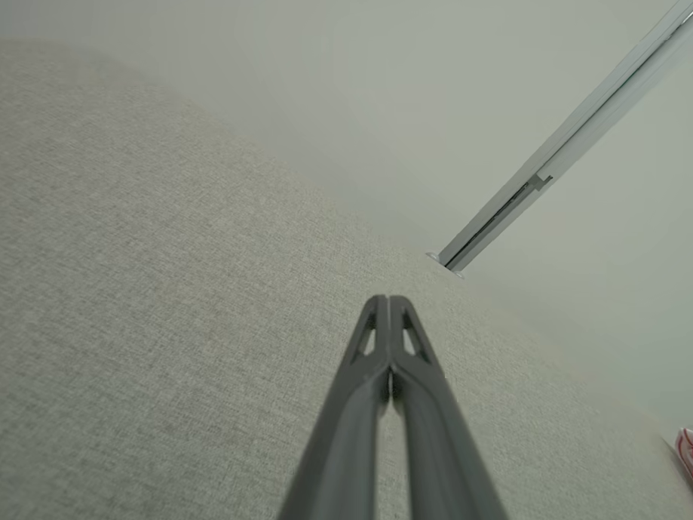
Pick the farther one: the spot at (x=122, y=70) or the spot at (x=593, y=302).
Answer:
The spot at (x=593, y=302)
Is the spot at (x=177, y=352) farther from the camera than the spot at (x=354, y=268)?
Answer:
No
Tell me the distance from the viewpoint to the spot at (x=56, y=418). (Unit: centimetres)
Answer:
13.6 cm
